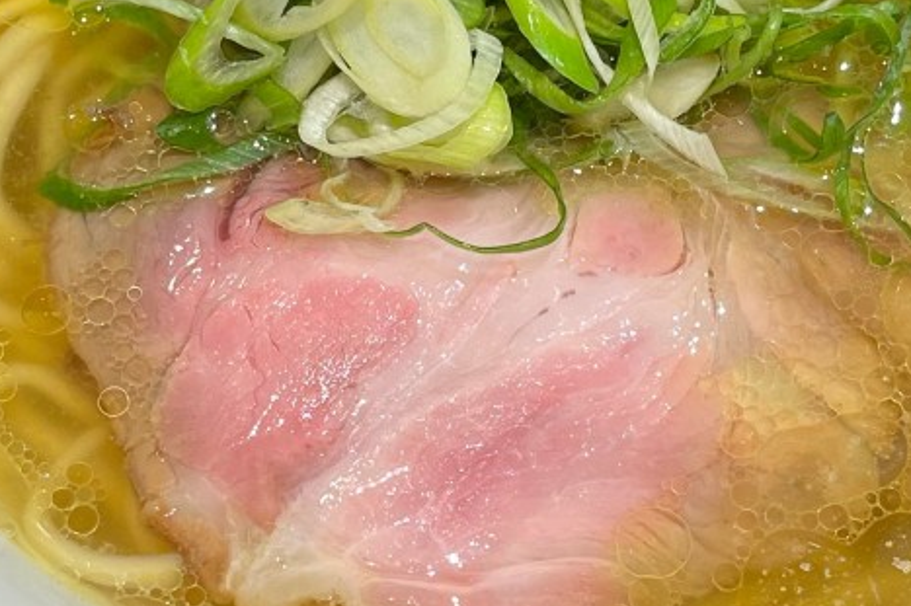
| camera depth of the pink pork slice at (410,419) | 10 inches |
